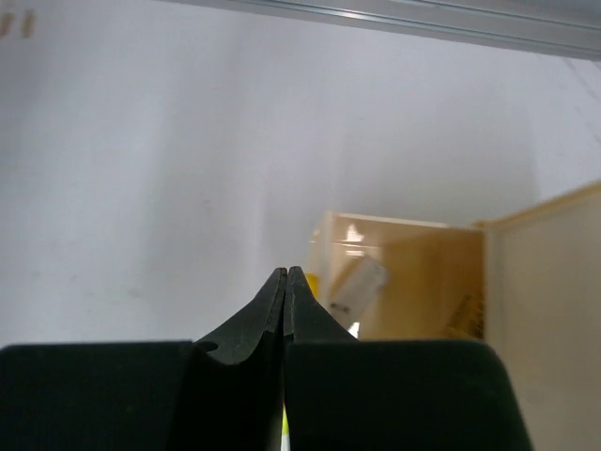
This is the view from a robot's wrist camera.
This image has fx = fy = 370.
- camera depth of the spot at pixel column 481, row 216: 347 millimeters
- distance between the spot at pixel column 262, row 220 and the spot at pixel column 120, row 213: 121 millimeters
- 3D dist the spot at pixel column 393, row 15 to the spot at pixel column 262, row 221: 259 millimeters
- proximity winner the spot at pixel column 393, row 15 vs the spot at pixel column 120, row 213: the spot at pixel column 120, row 213
